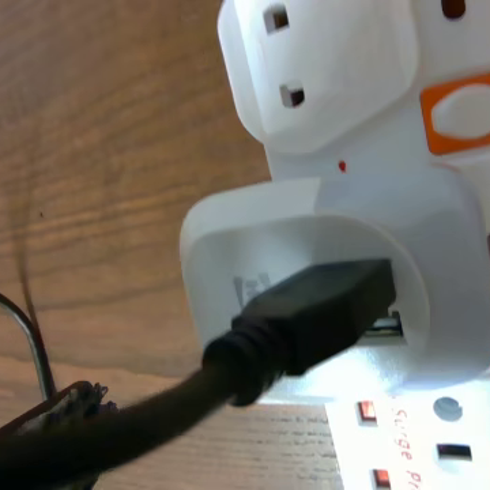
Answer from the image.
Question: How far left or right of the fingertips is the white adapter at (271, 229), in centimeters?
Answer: Left by 0.7 centimetres.

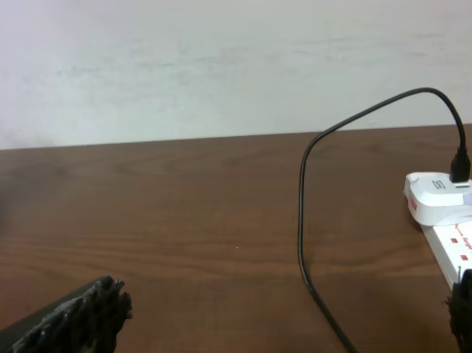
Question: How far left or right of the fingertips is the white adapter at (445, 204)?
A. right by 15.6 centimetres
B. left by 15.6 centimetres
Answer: A

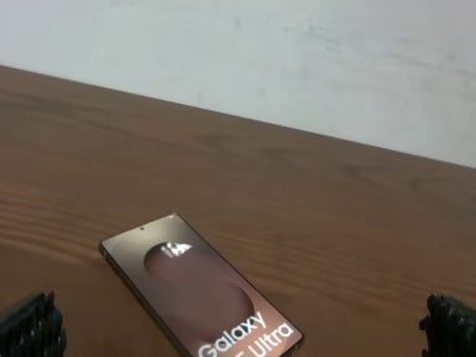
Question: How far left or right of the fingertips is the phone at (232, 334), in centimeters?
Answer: Left by 1.3 centimetres.

